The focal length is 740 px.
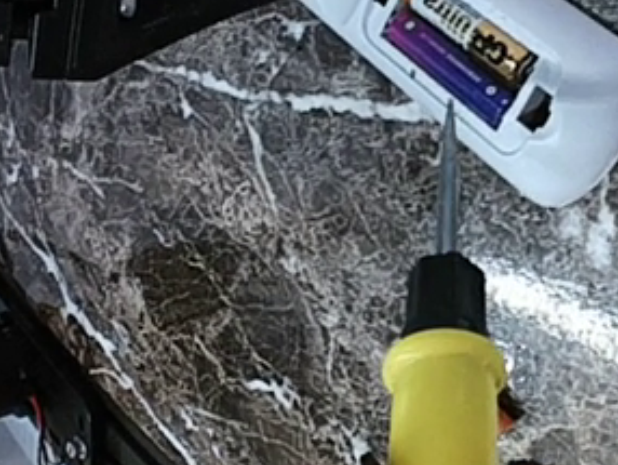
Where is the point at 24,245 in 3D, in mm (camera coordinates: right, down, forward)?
(-179, 11, 446)

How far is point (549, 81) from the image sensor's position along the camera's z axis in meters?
0.160

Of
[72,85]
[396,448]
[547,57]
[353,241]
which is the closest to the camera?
[396,448]

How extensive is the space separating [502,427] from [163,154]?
0.183 metres

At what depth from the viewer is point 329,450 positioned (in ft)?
0.882

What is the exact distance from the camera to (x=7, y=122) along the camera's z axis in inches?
17.47

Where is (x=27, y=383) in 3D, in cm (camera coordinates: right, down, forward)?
(-17.9, 9.7, 44.2)

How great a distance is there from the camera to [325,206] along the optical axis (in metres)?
0.248

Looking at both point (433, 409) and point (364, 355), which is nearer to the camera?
point (433, 409)

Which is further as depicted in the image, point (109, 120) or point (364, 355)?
point (109, 120)

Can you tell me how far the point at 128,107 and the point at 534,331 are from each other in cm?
21.4

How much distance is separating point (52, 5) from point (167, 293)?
182 millimetres

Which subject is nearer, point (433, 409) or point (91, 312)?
point (433, 409)

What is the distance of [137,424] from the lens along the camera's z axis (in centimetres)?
37.5

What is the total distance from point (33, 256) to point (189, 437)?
168 mm

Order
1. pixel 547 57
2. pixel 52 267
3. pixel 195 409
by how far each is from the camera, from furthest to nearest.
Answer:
pixel 52 267
pixel 195 409
pixel 547 57

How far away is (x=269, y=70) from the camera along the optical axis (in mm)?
258

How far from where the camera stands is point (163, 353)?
0.340 metres

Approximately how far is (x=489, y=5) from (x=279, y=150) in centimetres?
10.9

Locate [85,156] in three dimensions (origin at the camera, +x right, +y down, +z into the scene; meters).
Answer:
(-0.115, -0.036, 0.367)

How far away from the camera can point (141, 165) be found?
329 mm

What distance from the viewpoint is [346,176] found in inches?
9.40

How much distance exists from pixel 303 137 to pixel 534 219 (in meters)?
0.090
